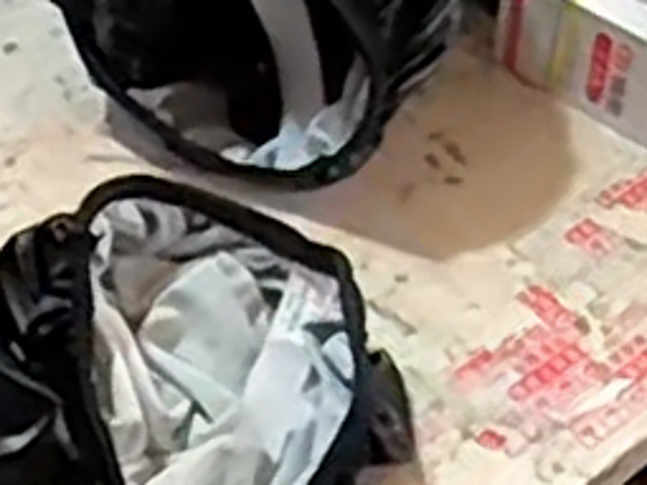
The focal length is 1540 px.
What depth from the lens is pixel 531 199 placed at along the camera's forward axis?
2.286 ft

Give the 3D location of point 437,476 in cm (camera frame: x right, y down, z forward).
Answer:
(4.2, 8.6, 57.1)

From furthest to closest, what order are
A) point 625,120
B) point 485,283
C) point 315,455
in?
point 625,120, point 485,283, point 315,455

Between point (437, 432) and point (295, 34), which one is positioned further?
point (295, 34)

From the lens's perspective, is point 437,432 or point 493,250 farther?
point 493,250

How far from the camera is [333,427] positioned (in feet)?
1.802

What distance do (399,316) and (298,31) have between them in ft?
0.427

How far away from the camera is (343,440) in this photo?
1.776ft

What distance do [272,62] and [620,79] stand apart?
0.540 feet

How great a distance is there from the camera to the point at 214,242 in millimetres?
618

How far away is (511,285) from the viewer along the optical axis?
652 millimetres

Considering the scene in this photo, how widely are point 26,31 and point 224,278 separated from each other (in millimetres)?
247

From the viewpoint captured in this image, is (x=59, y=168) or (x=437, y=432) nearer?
(x=437, y=432)

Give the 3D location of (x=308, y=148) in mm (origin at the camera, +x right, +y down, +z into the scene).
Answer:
(-7, -41, 678)

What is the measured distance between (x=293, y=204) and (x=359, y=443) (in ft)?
0.540

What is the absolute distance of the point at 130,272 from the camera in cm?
61.6

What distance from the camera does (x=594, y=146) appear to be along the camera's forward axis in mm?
724

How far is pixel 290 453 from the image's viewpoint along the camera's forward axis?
560 millimetres

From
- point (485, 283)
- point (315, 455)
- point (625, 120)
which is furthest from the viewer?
point (625, 120)

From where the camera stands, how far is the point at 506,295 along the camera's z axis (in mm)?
647

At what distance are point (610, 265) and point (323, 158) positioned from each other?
0.133 meters

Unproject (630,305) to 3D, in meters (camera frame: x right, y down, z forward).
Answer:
(0.128, 0.027, 0.644)
